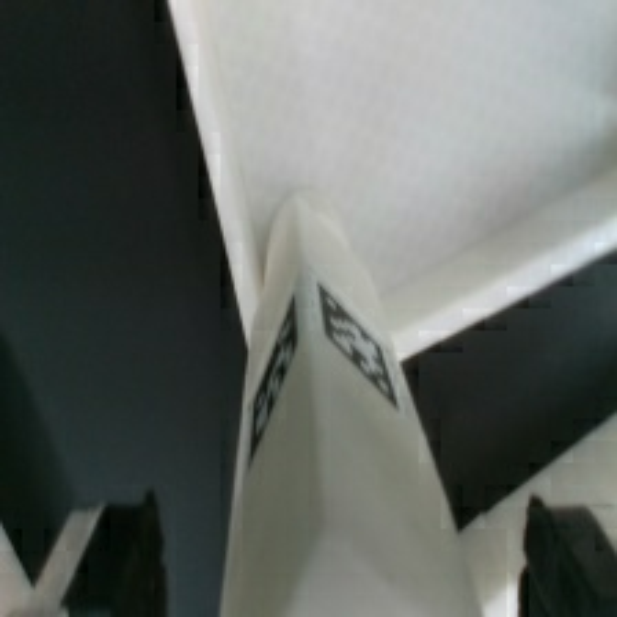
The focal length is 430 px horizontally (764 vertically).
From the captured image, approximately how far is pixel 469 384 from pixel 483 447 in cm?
2.1

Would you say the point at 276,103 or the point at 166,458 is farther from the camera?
the point at 166,458

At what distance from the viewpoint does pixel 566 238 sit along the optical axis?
18.5cm

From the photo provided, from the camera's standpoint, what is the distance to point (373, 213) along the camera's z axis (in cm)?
18.1

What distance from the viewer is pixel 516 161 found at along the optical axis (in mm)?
180

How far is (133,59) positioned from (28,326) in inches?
3.12

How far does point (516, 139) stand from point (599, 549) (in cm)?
12.6

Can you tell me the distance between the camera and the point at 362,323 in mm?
112

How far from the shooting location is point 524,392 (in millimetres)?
202

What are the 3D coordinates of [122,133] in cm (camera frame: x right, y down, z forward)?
(-7.5, -3.7, 17.1)

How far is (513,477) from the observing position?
0.688 feet

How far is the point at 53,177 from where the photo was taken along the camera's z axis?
17.3 centimetres

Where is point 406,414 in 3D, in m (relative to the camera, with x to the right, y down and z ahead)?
(0.021, 0.014, 0.098)

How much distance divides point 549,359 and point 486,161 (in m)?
0.063

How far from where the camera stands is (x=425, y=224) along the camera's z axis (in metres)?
0.183

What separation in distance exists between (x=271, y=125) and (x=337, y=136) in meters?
0.026

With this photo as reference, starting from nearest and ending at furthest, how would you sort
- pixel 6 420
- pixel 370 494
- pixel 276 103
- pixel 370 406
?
pixel 370 494
pixel 370 406
pixel 276 103
pixel 6 420

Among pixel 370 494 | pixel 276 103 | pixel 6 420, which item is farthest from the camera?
pixel 6 420

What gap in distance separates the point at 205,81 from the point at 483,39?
0.352 feet

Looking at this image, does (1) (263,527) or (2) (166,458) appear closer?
(1) (263,527)

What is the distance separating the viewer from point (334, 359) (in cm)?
8.6

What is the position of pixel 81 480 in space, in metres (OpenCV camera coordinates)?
(-0.105, 0.045, 0.199)
